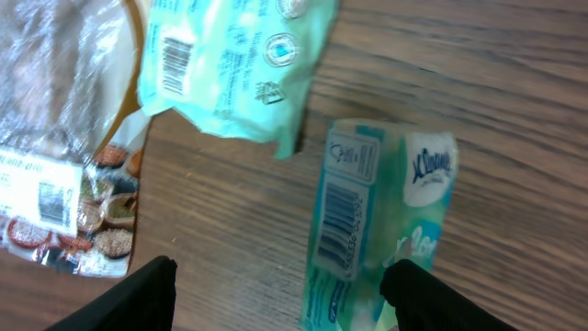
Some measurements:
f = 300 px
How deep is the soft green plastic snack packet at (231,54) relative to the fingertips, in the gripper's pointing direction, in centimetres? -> 5.3
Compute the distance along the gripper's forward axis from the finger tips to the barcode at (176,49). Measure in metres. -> 0.060
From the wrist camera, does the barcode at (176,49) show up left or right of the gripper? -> left
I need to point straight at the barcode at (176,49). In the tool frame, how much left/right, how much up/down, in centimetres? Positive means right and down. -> (-4.8, -6.3)
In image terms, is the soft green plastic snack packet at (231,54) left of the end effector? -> Yes.
